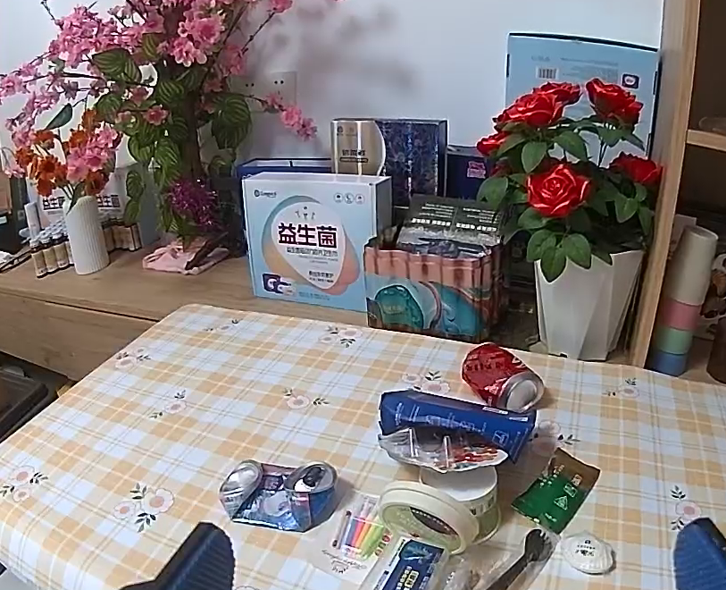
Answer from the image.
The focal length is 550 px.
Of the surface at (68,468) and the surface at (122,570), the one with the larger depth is the surface at (68,468).
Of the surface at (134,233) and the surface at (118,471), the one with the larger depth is the surface at (134,233).
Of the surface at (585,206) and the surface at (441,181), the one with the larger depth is the surface at (441,181).
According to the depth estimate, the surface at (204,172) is 127.7 centimeters from the camera.
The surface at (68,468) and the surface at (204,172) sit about 85.2 centimeters from each other.
